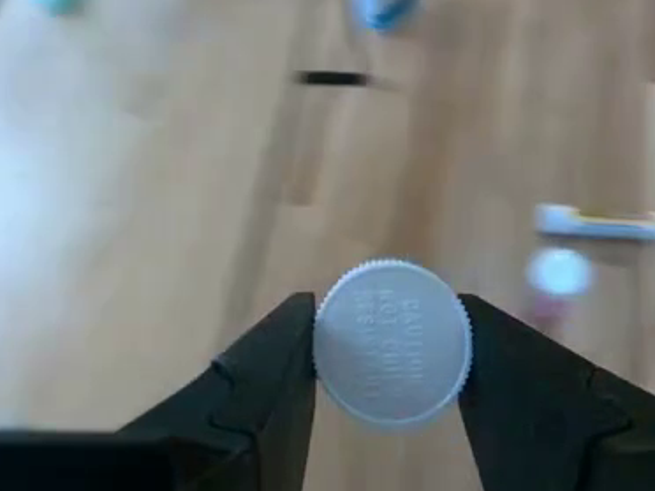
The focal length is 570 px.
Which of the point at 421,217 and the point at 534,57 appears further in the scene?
the point at 534,57

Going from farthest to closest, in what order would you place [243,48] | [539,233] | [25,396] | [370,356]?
1. [539,233]
2. [243,48]
3. [25,396]
4. [370,356]

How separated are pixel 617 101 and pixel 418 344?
38.2 cm

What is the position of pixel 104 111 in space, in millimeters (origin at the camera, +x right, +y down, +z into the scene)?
(-111, -67, 285)

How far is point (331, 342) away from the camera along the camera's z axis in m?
0.092

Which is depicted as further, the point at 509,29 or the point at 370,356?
the point at 509,29

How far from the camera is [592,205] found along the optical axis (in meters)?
0.373

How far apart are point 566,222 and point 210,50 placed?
239mm

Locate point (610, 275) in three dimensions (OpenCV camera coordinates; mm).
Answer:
(178, 19, 354)

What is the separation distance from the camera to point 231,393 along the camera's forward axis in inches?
2.67

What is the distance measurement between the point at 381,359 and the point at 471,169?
0.330m

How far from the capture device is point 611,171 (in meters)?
0.379

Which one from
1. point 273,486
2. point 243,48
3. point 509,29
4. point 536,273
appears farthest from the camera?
point 509,29

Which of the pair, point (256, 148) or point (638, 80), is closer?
point (256, 148)

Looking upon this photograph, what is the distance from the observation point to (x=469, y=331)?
0.298 ft

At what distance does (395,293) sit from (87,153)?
22.9cm

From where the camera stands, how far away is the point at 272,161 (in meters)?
0.256

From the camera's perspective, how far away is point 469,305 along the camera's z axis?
3.86 inches

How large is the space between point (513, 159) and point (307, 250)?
0.520 feet

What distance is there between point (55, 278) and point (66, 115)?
0.292ft

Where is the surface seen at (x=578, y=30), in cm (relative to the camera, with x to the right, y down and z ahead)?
(19.4, -16.6, 42.7)

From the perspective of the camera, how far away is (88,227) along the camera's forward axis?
0.852 ft

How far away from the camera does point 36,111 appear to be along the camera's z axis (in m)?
0.294
